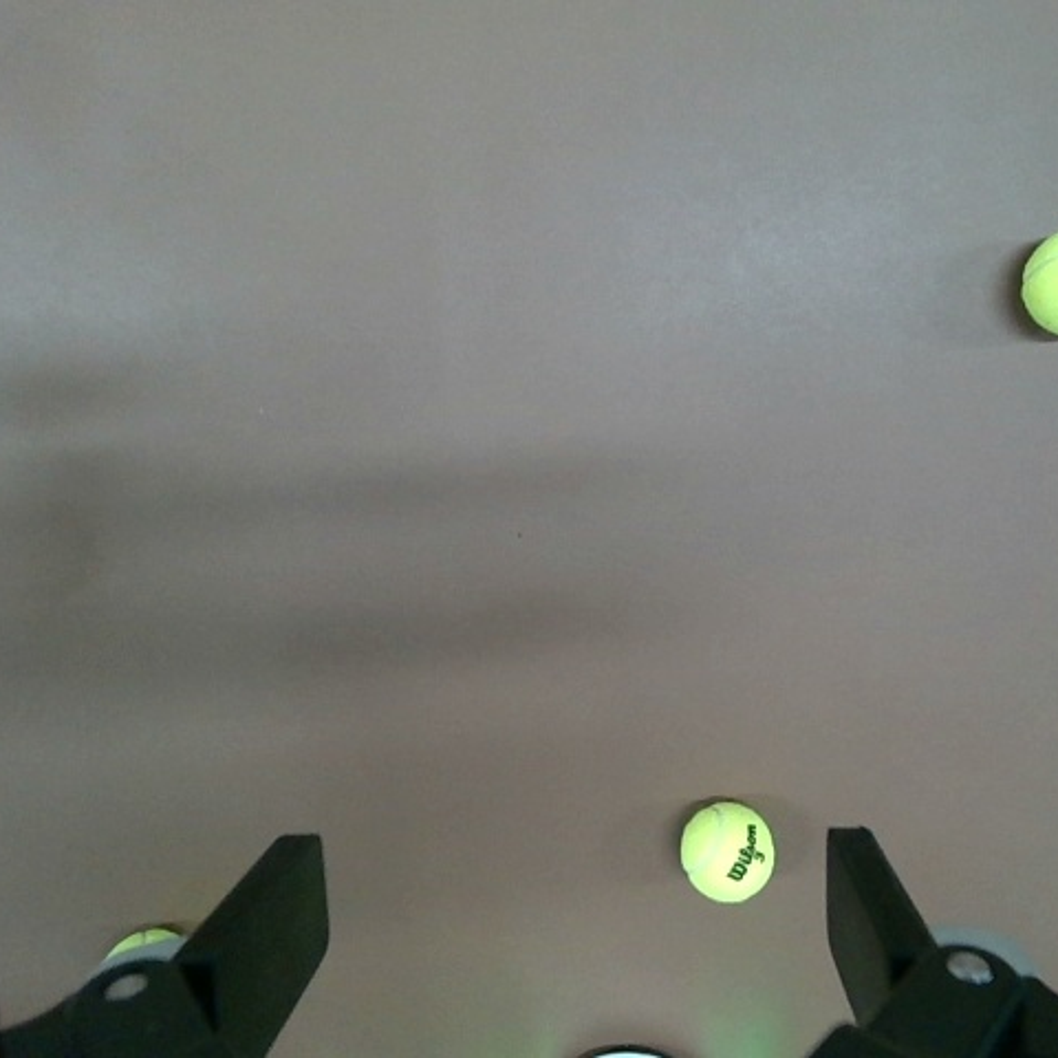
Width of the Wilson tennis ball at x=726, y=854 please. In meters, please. 0.068 meters.
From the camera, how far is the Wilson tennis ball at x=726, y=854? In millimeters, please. 597 millimeters.
